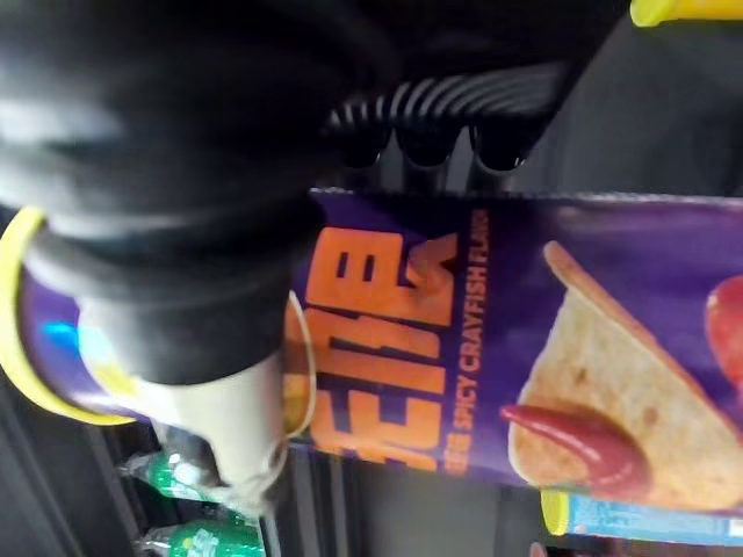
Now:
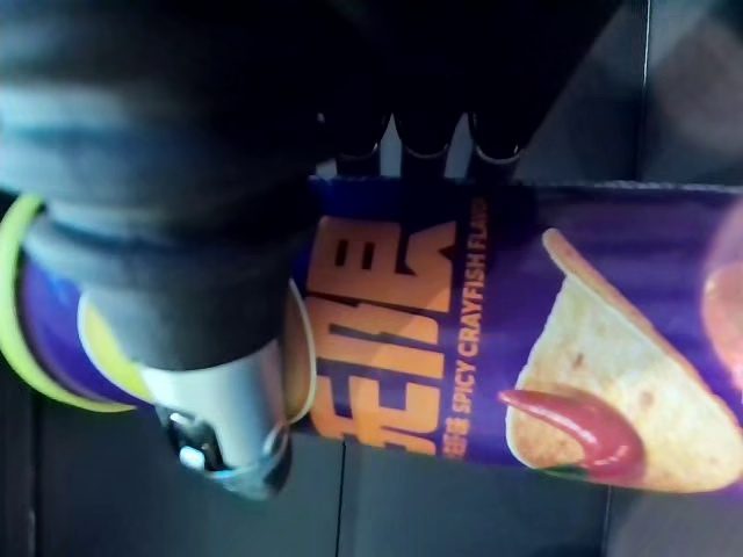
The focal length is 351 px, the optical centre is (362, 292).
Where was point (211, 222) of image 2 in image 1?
on the gripper
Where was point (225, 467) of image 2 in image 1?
on the gripper
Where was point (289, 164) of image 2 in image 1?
on the gripper
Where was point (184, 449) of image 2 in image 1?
on the gripper
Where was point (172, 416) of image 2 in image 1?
on the gripper
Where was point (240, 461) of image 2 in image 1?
on the gripper
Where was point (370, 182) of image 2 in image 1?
on the gripper
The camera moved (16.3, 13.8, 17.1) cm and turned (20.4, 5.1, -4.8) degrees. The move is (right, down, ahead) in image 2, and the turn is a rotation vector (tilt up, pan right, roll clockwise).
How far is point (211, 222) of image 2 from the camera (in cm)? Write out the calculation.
In image 1: it moves with the camera, so can't triangulate
Depth ~ 4.8 cm
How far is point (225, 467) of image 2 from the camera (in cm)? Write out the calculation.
In image 1: it moves with the camera, so can't triangulate
Depth ~ 7.3 cm
